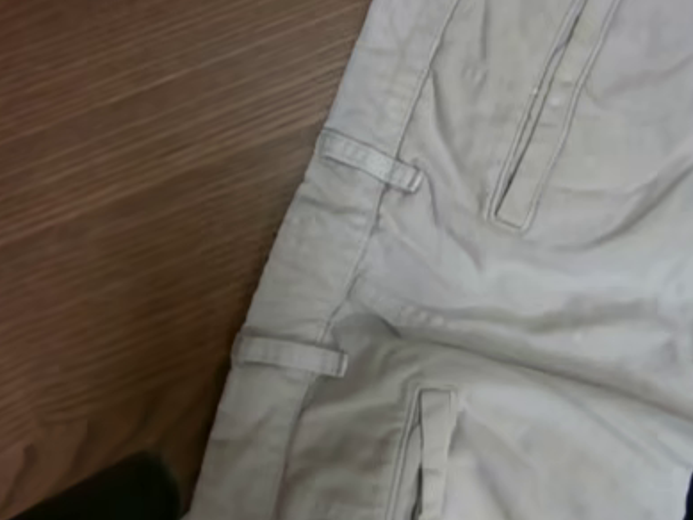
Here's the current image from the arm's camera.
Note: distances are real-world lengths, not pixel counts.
Straight-line distance, the point at (375, 462) to the point at (608, 207): 18.5 centimetres.
The Euclidean distance from the point at (487, 84) to the point at (440, 132) measures 3.5 centimetres.
The z-distance from the camera to the point at (608, 207) is 29.9 centimetres.
The camera sees the point at (440, 132) at a depth of 29.7 centimetres.
A string stretched from the point at (275, 237) to the point at (291, 107) would measure 6.5 centimetres.
